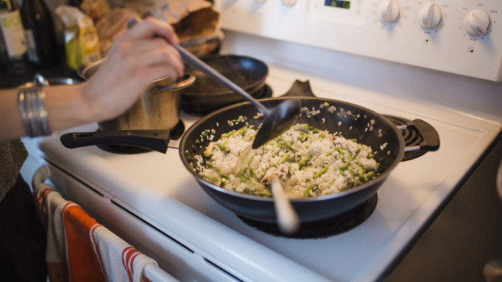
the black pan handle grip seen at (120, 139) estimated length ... 0.169 m
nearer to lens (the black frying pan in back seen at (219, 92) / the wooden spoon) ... The wooden spoon
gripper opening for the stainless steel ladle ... 0.073 m
